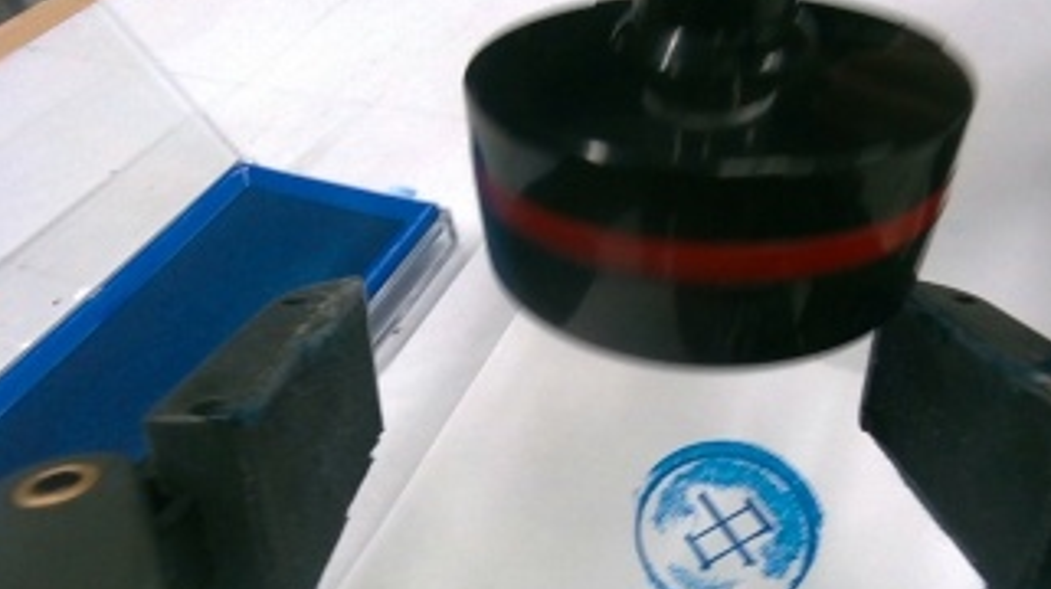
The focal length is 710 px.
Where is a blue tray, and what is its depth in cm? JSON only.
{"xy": [279, 230], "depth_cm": 22.4}
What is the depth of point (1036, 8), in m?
0.28
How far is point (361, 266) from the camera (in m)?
0.21
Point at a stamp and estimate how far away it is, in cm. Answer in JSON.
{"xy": [728, 525], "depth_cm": 16.1}
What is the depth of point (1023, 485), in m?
0.08
